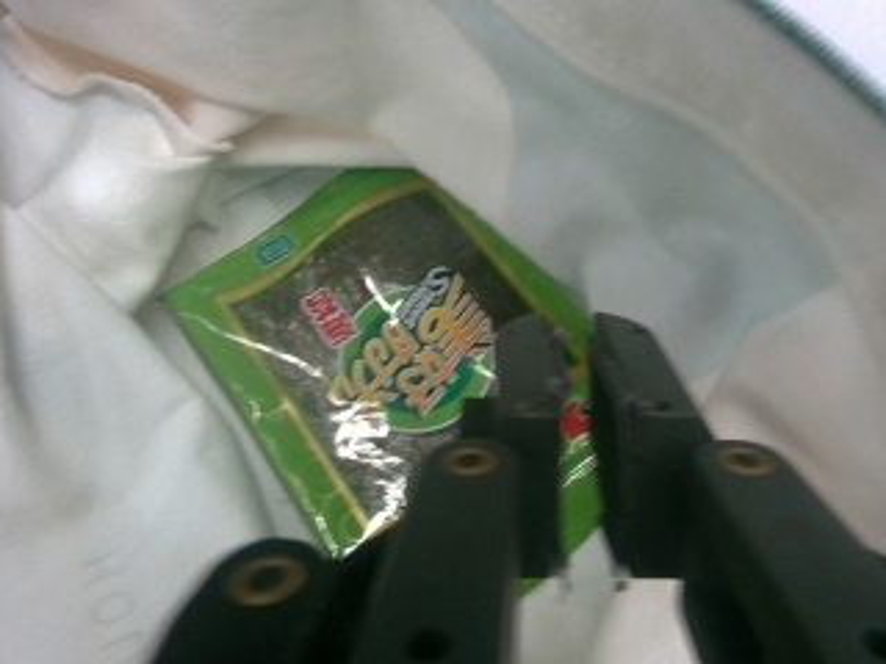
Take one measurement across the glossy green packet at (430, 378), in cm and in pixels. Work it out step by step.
Physical size ≈ 10.6 cm
Edges: (279, 476), (563, 293)
Apparent size = √((563 − 279)² + (476 − 293)²) = 338 px
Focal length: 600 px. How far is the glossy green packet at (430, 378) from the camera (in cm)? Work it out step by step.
Distance = focal length × physical size ÷ apparent size = 600 × 10.6 ÷ 338 = 18.8 cm
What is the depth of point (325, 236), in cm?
20.8
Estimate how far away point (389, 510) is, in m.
0.174
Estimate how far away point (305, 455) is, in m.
0.179
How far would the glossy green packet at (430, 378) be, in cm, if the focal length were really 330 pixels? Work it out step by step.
Distance = focal length × physical size ÷ apparent size = 330 × 10.6 ÷ 338 = 10.3 cm
